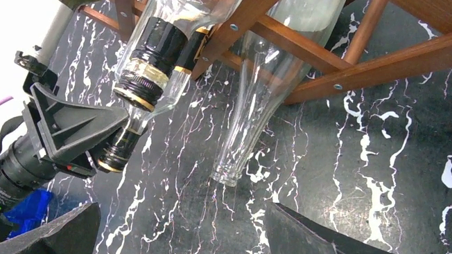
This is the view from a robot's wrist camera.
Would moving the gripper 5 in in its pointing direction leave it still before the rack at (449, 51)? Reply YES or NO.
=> NO
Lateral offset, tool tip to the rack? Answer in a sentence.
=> The side offset from the fingertips to the rack works out to 5.8 in to the right.
